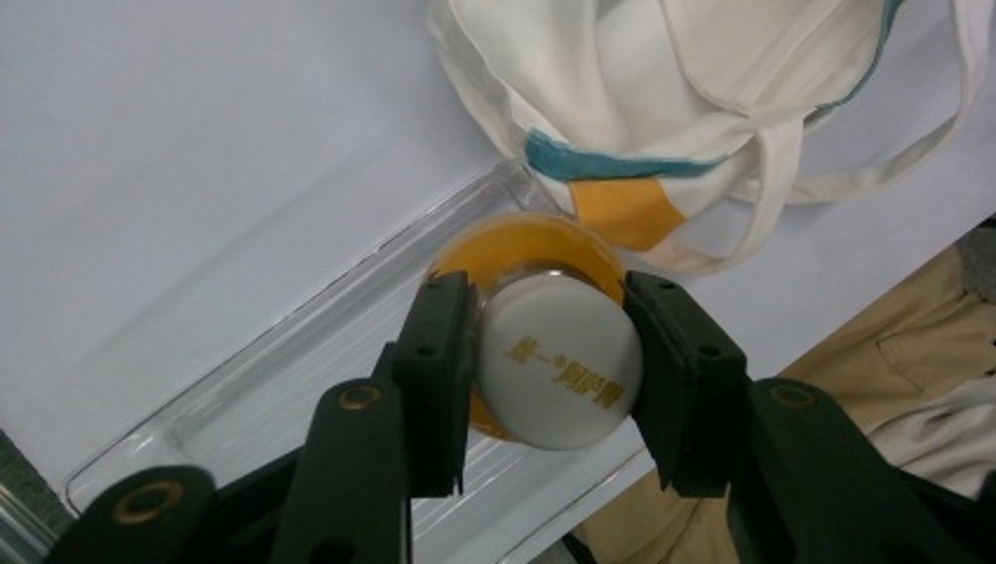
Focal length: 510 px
1. Is the breadth of the white cap smaller than 4.2 cm?
Options: No | Yes
Yes
2. How far is the cream tote bag from me, looking through this camera?
Options: 53.9 cm | 10.7 cm | 18.3 cm | 31.4 cm
31.4 cm
3. Find the depth of the white cap.
Options: 5.6 cm | 14.6 cm | 3.5 cm | 9.0 cm
9.0 cm
